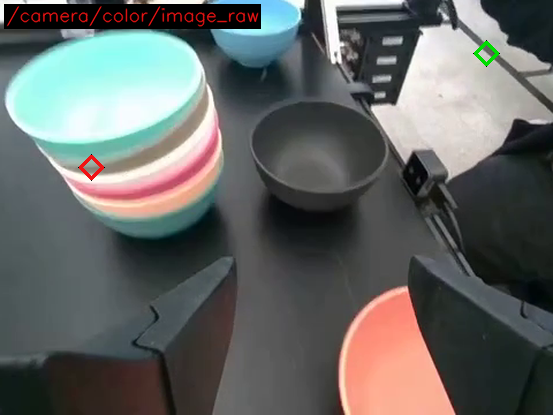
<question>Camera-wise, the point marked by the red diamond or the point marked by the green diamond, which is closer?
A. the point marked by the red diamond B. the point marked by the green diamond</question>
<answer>A</answer>
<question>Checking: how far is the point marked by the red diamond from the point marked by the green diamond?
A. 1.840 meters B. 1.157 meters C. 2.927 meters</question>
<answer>C</answer>
